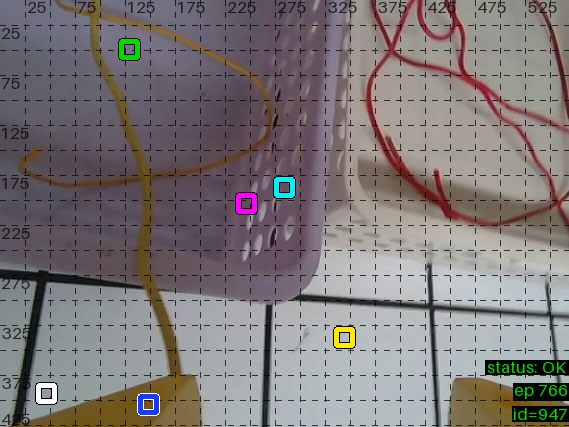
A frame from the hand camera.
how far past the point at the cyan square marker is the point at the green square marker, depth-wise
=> 5.4 cm.
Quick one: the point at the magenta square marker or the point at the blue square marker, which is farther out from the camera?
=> The point at the magenta square marker.
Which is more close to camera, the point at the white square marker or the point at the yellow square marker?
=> The point at the white square marker.
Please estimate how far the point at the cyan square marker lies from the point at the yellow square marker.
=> 9.8 cm.
